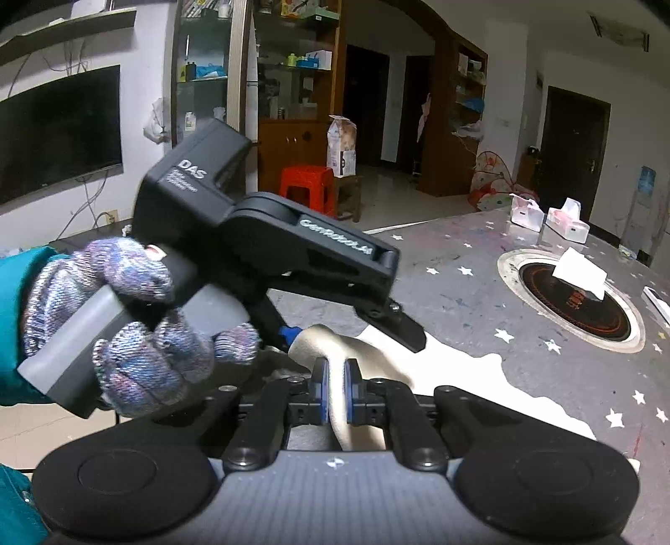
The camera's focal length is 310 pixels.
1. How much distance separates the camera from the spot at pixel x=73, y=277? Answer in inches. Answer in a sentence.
From the lens, the spot at pixel x=73, y=277 is about 4.6 inches away.
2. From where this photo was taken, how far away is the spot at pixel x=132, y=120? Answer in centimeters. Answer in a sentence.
The spot at pixel x=132, y=120 is at a depth of 135.7 centimeters.
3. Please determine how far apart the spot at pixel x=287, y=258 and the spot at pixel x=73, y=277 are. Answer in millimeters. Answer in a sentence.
The estimated distance from the spot at pixel x=73, y=277 to the spot at pixel x=287, y=258 is 115 millimeters.
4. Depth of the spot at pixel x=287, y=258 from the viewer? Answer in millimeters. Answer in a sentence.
The z-distance from the camera to the spot at pixel x=287, y=258 is 148 millimeters.
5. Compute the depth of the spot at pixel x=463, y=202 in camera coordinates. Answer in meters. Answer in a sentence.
The distance from the camera to the spot at pixel x=463, y=202 is 3.547 meters.
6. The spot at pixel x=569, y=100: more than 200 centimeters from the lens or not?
Yes
